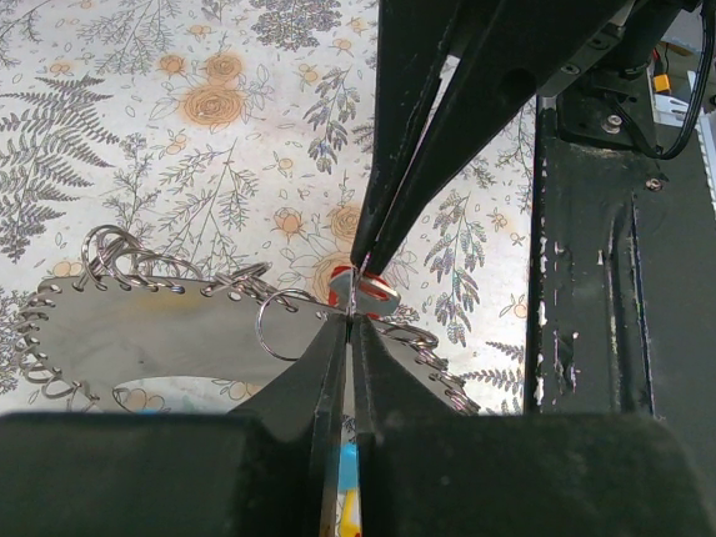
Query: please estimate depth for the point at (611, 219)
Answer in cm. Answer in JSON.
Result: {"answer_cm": 31.8}
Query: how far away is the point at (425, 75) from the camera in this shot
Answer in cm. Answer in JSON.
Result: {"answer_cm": 11.3}
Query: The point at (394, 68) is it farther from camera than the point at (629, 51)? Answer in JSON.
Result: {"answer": false}
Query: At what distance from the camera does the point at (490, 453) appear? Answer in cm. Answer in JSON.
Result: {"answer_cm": 3.2}
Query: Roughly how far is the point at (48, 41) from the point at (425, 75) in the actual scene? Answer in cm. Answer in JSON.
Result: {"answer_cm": 38.5}
